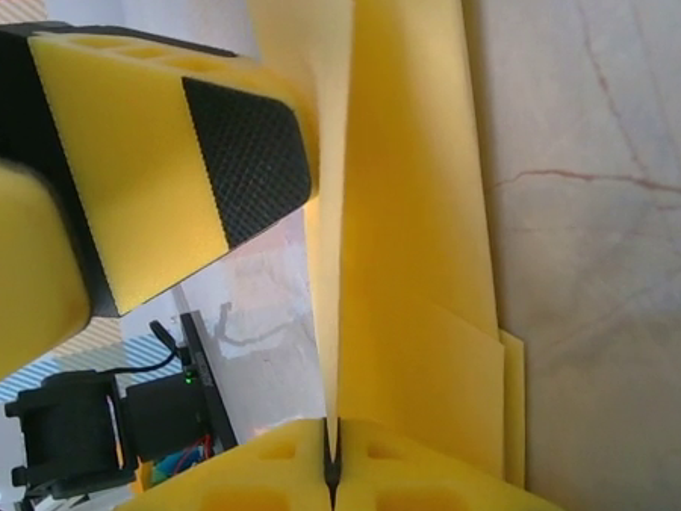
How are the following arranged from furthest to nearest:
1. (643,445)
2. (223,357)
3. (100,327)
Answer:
(100,327), (223,357), (643,445)

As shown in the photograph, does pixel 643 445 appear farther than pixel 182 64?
No

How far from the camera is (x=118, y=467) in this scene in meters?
0.446

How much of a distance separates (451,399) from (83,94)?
0.075 metres

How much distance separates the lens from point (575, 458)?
0.224 ft

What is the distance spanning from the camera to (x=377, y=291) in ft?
0.321

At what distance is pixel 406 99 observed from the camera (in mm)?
79

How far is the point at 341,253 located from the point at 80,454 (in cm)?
40.1

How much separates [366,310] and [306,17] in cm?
5.2

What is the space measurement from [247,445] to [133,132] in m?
0.052

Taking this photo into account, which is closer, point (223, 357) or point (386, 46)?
point (386, 46)

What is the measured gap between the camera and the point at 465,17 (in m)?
0.068

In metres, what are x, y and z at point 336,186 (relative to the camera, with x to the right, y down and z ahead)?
(-0.001, -0.011, 0.092)

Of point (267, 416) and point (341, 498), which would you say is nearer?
point (341, 498)

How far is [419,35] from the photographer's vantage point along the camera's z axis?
73 millimetres

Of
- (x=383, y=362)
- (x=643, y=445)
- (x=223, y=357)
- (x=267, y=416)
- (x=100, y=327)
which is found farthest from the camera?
(x=100, y=327)

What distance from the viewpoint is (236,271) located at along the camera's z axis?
0.258 meters

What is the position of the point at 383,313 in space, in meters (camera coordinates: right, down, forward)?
(0.007, 0.009, 0.098)

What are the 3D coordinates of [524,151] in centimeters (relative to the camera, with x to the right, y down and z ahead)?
(2.0, -1.1, 6.4)

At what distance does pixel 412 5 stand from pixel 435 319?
43 mm

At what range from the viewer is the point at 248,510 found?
0.232 ft

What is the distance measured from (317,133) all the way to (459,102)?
0.094ft

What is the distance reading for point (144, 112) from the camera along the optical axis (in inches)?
3.67
